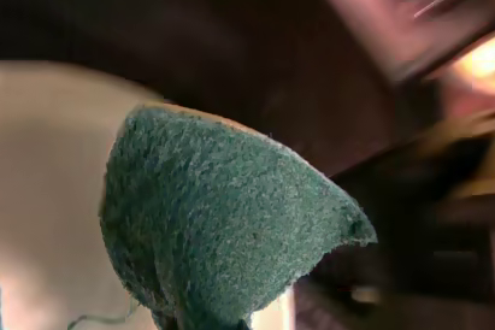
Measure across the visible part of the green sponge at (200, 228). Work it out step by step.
Physical size ≈ 5.4 cm
Edges: (116, 143), (270, 300)
Size in the image = √((270 − 116)² + (300 − 143)²) = 220 px
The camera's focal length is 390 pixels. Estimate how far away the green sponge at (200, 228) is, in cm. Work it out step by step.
Depth = focal length × physical size / size in the image = 390 × 5.4 / 220 = 9.6 cm
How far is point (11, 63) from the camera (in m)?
0.141
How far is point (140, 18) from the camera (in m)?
0.164
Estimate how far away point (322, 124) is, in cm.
20.8
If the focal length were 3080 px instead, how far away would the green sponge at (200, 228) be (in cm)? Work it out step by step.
Depth = focal length × physical size / size in the image = 3080 × 5.4 / 220 = 75.6 cm
